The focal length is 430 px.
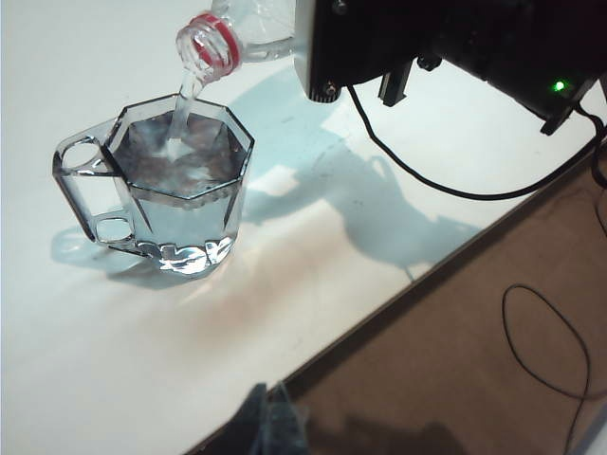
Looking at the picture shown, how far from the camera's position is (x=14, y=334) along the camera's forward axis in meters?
0.264

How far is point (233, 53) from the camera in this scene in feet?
0.792

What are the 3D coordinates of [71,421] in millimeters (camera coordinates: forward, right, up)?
(245, -136, -109)

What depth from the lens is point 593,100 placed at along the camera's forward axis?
1.838 ft

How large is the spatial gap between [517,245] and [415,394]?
0.578 metres

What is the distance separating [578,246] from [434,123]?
1089 mm

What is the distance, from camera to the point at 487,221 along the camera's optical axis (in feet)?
1.307

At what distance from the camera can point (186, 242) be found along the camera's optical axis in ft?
0.904

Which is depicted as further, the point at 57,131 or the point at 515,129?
the point at 515,129

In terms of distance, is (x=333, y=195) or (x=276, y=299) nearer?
(x=276, y=299)

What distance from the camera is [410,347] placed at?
1.017 meters

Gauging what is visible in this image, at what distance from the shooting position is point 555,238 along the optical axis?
4.294 feet

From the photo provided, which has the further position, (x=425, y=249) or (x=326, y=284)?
(x=425, y=249)

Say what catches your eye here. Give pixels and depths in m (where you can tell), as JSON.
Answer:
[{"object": "cable", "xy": [428, 182]}, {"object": "mug", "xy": [175, 194], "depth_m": 0.229}, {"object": "stream", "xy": [187, 100], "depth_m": 0.260}]

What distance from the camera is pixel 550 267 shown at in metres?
1.239

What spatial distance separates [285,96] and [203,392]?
0.977 feet

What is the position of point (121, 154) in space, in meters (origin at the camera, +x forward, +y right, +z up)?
(0.240, -0.105, 0.041)

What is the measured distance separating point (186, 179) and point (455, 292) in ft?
3.208
